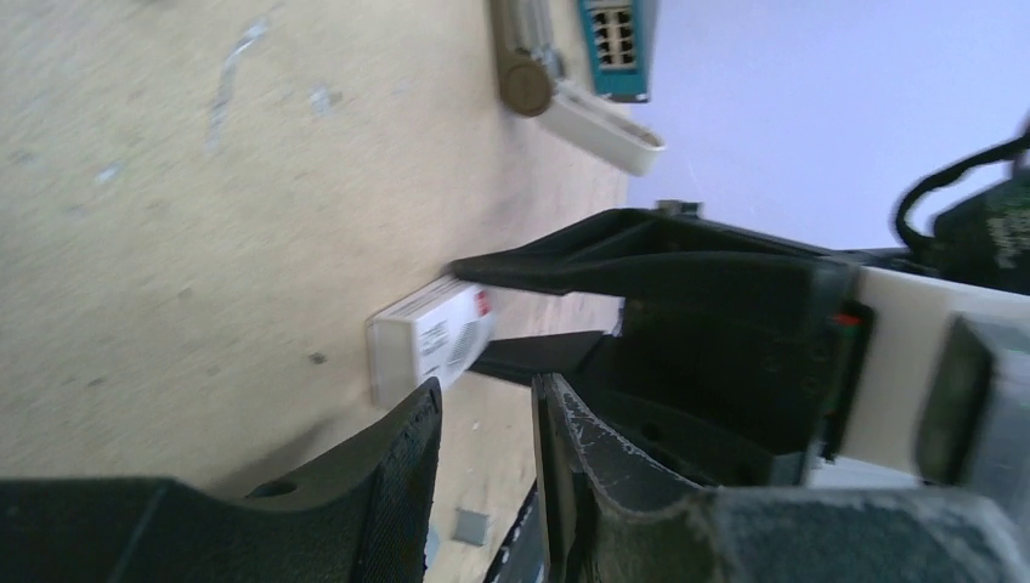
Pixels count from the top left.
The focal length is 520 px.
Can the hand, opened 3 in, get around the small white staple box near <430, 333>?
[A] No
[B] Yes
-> [B]
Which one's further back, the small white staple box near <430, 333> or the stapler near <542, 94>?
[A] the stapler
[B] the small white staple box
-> [A]
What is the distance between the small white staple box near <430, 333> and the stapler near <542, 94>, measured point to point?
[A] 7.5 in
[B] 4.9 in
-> [B]
